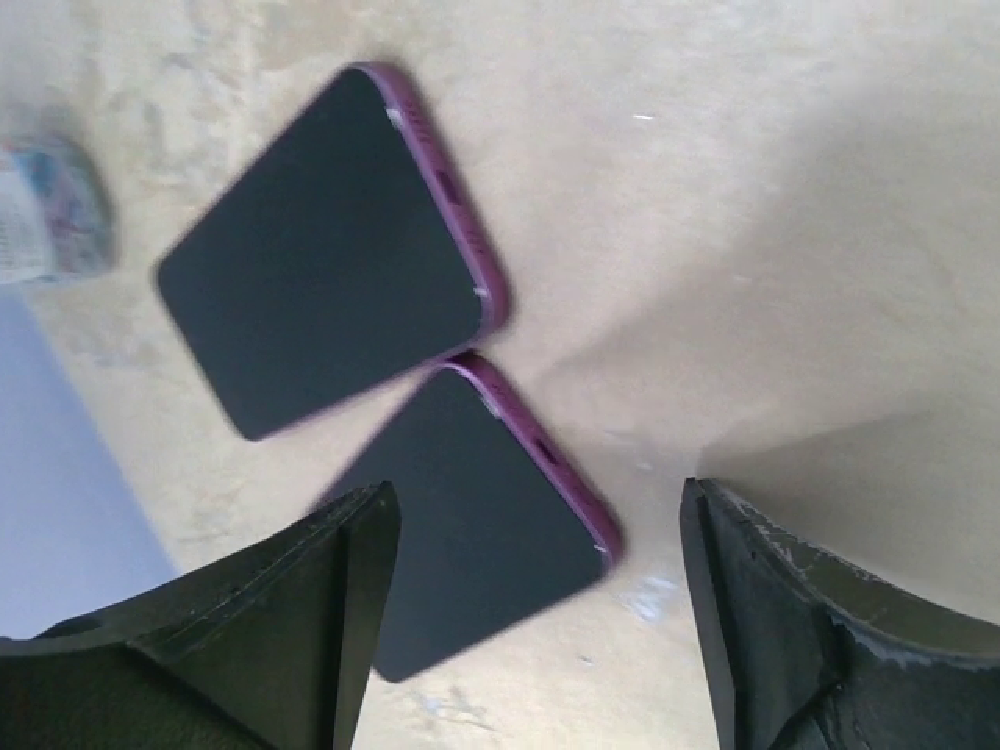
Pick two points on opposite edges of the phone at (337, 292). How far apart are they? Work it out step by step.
Physical size ≈ 6.9 cm
Edge pixels: (266, 150), (382, 382)
Size in pixels = √((382 - 266)² + (382 - 150)²) = 259 px
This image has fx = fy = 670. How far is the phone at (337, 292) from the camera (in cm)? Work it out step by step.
Distance from the camera = focal length × physical size / size in pixels = 670 × 6.9 / 259 = 17.8 cm
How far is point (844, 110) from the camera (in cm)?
10.7
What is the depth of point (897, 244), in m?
0.110
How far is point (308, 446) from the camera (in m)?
0.241
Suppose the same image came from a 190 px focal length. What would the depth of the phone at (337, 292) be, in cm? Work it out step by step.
Distance from the camera = focal length × physical size / size in pixels = 190 × 6.9 / 259 = 5.1 cm
